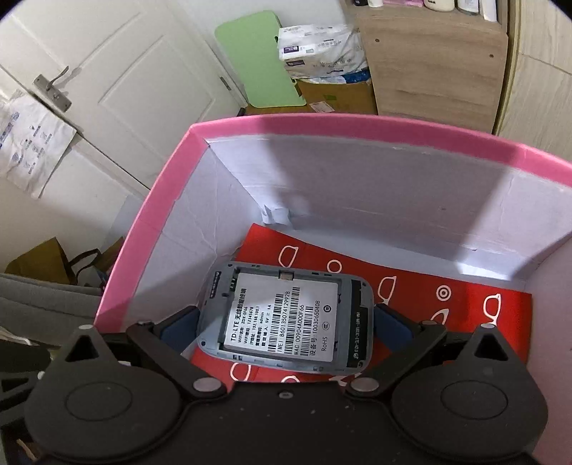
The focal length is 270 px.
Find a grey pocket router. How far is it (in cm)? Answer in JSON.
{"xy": [286, 318], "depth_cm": 14.1}
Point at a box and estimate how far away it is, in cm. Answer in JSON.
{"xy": [149, 228], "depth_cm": 12.3}
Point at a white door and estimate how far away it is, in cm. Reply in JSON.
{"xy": [107, 89], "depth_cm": 78.7}
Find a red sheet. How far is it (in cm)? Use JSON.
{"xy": [446, 297], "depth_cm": 13.1}
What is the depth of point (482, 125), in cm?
70.1
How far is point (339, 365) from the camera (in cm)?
11.7
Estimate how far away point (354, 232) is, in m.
0.17
